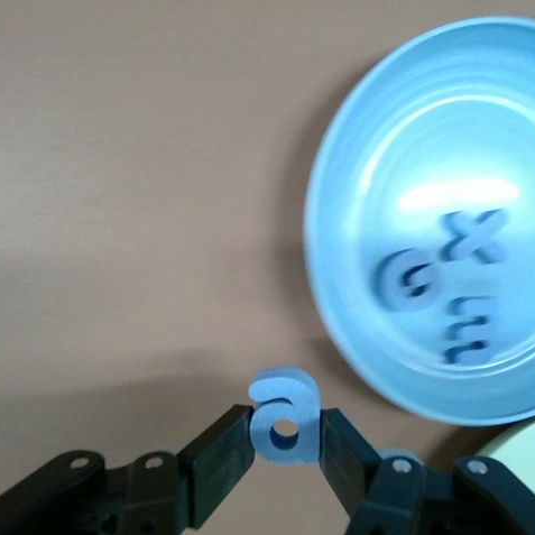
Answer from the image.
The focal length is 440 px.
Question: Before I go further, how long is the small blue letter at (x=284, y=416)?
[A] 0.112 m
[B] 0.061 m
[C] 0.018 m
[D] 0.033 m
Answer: [D] 0.033 m

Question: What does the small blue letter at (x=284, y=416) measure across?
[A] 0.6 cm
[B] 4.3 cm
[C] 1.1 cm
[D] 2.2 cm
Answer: [D] 2.2 cm

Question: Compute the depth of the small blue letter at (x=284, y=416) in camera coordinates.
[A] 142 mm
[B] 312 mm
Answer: [A] 142 mm

